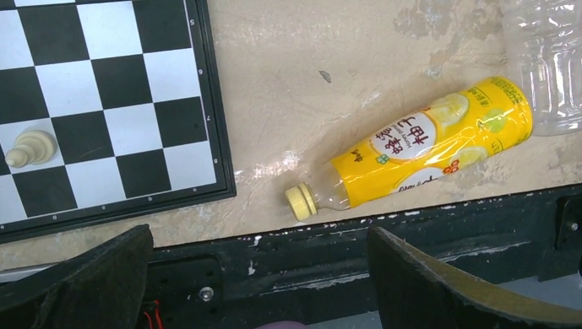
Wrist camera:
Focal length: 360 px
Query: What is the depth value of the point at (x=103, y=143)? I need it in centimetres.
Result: The depth is 26.2 centimetres.
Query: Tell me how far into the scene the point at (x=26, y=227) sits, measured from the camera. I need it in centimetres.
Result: Somewhere near 26.0 centimetres.
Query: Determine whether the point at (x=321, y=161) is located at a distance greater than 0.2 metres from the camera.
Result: yes
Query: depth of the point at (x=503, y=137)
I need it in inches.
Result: Roughly 12.2 inches.
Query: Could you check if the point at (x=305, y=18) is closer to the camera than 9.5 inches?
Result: no
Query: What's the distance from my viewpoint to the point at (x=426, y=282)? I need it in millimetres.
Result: It's roughly 94 millimetres from the lens.
